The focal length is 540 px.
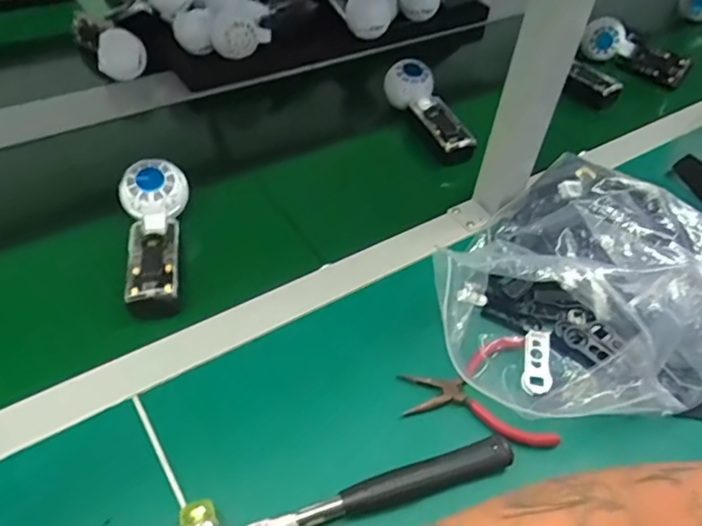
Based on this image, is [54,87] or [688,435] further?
[54,87]

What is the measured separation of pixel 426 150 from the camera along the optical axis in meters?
0.687

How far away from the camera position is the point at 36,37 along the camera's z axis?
82.8 cm

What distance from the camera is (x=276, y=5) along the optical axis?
2.821 feet

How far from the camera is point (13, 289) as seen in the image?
57.0cm

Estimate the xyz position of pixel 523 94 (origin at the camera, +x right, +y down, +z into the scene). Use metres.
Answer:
(0.166, -0.162, 0.522)

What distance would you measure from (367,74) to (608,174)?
43.3 centimetres

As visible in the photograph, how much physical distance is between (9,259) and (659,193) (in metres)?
0.693

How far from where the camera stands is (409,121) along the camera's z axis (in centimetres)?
71.1

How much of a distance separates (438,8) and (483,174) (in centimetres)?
42.6

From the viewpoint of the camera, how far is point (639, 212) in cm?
54.3

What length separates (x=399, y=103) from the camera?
0.728 m

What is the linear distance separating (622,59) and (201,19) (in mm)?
658

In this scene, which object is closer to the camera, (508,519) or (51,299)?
(508,519)

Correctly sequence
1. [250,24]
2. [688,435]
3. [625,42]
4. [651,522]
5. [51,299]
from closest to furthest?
1. [651,522]
2. [688,435]
3. [51,299]
4. [250,24]
5. [625,42]

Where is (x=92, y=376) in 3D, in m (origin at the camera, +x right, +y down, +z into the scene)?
(-0.225, 0.099, 0.472)

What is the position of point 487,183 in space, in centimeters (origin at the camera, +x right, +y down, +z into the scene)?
(14.8, -8.7, 59.2)

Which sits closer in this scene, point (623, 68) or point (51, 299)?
point (51, 299)

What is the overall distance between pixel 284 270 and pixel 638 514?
405 millimetres

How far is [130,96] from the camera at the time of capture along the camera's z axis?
0.793 metres

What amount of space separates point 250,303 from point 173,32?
0.469m

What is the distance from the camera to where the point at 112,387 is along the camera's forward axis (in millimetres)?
464

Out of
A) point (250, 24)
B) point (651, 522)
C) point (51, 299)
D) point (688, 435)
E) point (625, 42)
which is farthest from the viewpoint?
point (625, 42)
